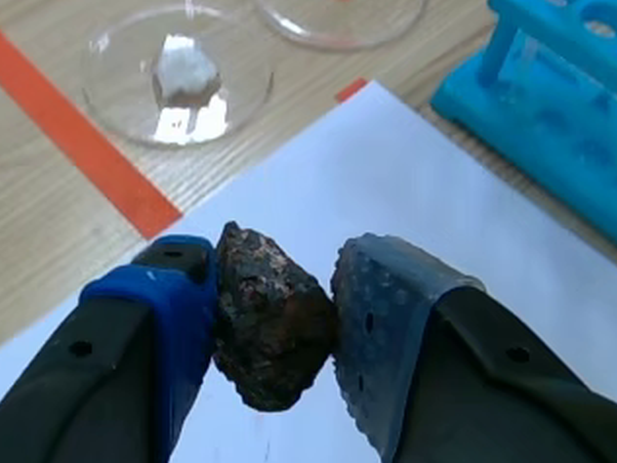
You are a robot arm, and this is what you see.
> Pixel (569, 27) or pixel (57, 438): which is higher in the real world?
pixel (57, 438)
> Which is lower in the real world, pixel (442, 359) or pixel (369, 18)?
pixel (369, 18)
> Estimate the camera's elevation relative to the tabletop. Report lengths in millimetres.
276
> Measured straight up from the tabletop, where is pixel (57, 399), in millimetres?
190
